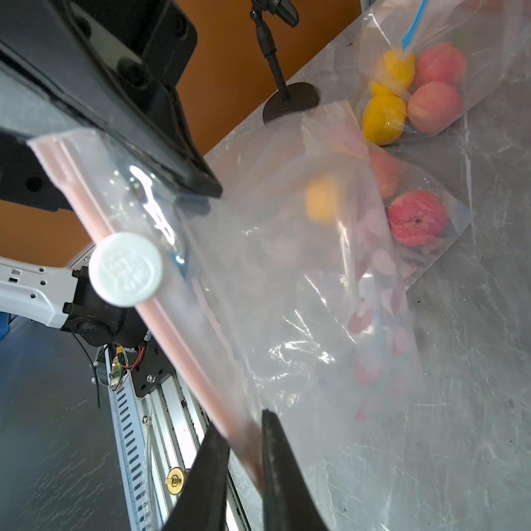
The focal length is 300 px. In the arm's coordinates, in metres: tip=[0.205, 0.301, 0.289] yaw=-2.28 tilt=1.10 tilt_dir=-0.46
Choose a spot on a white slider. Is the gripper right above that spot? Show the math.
White slider: at (127, 270)
Going straight down, the gripper lands at: (245, 429)
Offset right in the image ~ 0.001 m
Offset up in the image ~ 0.022 m
Image right, in the arm's axes = (cos(yaw), sin(yaw)) = (cos(-2.28), sin(-2.28)) = (-0.651, -0.759)
Image up, in the arm's axes = (-sin(yaw), cos(yaw)) = (0.759, -0.651)
Move = offset right * image right + offset up * image up = 0.001 * (-0.651, -0.759) + 0.022 * (0.759, -0.651) = (0.016, -0.015) m
Target = tip + move = (0.205, 0.301) + (0.016, -0.015) = (0.221, 0.286) m
Length of the move = sqrt(0.016**2 + (-0.015)**2) = 0.022 m
Lined up (within 0.02 m)? 0.022 >= 0.02, so no
